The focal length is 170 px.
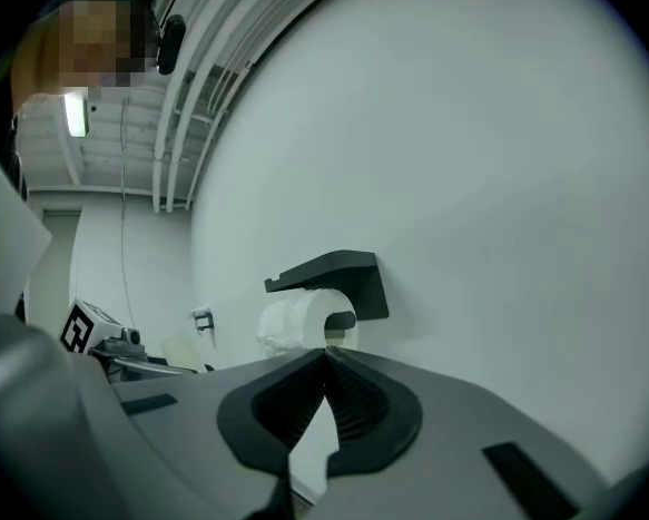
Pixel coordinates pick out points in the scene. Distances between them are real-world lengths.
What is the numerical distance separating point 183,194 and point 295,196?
2420mm

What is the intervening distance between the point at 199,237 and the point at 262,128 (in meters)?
1.133

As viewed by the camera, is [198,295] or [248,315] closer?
[248,315]

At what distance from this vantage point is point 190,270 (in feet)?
5.410

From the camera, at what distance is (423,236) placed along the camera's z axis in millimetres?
198

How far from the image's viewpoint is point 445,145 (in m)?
0.170

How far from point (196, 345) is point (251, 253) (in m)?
1.712

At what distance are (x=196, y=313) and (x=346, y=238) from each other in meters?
1.083

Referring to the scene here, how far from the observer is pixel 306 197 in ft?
1.142

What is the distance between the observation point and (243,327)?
57.0 cm

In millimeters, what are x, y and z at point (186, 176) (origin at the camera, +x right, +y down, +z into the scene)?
(-1701, -1036, 1615)

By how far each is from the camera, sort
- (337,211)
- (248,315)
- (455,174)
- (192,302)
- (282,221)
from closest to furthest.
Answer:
(455,174) → (337,211) → (282,221) → (248,315) → (192,302)

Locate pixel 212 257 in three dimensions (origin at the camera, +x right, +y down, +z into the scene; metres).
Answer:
(-0.664, -0.015, 0.889)

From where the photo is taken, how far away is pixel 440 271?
18.3 centimetres

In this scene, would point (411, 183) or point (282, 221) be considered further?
point (282, 221)

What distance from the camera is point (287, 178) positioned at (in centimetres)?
39.8

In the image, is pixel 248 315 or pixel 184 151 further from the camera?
pixel 184 151

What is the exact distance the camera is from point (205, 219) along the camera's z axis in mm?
1096

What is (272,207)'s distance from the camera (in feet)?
1.445

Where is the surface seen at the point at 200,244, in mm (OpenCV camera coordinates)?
(-1001, -129, 1187)

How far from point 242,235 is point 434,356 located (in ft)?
2.095

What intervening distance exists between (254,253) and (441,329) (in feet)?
1.654

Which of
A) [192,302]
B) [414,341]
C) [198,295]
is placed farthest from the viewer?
[192,302]
